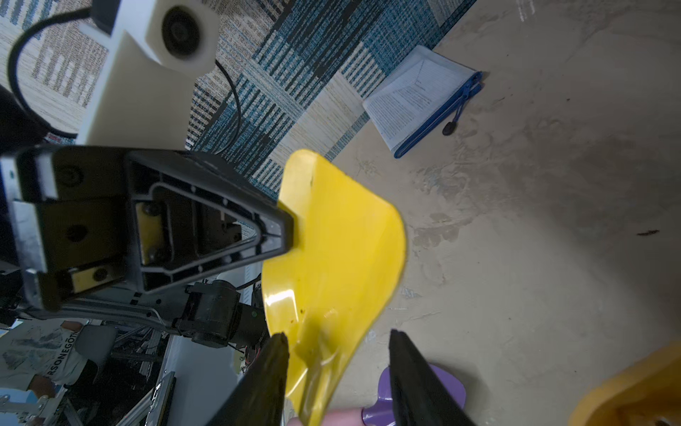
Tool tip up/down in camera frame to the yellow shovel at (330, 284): up
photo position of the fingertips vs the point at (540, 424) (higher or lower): higher
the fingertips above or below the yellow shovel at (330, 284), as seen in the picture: below
